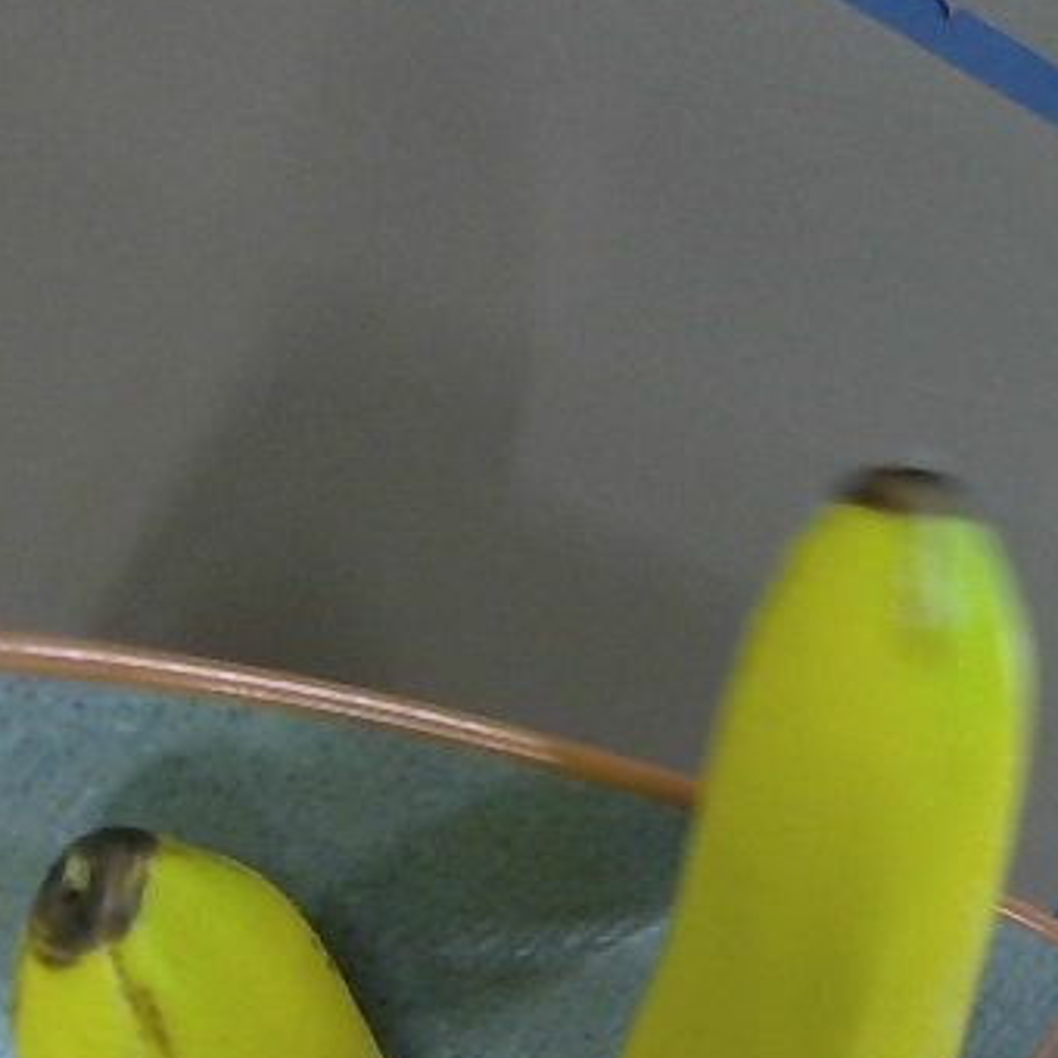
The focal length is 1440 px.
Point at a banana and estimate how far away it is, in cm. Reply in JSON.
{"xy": [798, 1031], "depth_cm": 16.2}
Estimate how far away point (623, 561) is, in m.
0.271
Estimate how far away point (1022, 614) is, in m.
0.322
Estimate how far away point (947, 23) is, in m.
0.272
